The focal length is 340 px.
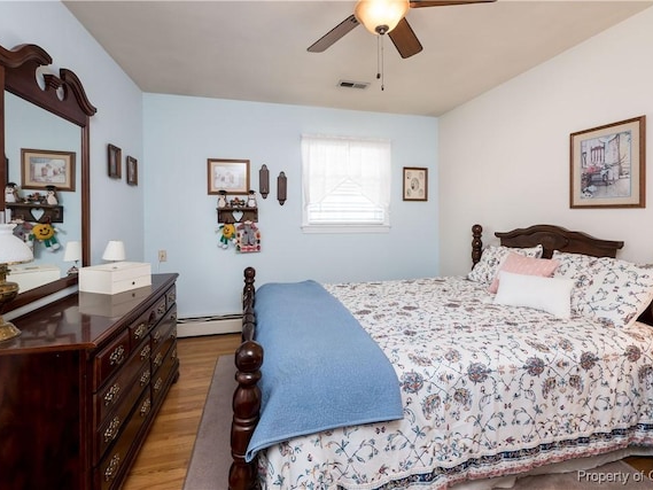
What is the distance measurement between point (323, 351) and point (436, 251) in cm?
332

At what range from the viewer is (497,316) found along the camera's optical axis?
2.06 meters

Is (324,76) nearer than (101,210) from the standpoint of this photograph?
No

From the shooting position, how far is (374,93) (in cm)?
351

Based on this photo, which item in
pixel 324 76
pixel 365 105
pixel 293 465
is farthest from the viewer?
pixel 365 105

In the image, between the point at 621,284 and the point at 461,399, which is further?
the point at 621,284

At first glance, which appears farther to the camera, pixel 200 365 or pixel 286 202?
pixel 286 202

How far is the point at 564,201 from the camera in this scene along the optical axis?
2.72m

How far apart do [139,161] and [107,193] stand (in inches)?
35.4

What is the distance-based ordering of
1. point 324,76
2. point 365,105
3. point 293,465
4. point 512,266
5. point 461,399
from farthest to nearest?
point 365,105
point 324,76
point 512,266
point 461,399
point 293,465

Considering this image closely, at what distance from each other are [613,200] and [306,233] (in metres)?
2.79

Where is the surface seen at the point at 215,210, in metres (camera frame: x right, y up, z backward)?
(-1.22, 0.38, -3.74)

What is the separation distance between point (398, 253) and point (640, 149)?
2.50m

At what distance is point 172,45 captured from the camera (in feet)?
8.45

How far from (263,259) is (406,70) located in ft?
7.89

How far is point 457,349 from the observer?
1.55 m

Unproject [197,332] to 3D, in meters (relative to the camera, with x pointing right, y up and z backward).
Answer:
(-1.40, -0.95, -3.73)

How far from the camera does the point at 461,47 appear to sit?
2.58 meters

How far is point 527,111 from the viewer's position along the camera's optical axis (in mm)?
3021

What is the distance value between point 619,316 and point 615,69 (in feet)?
5.64

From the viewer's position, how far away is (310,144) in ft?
12.8

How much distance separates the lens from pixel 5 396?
4.15 feet

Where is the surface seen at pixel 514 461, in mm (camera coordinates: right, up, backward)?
(856, -984, -1513)
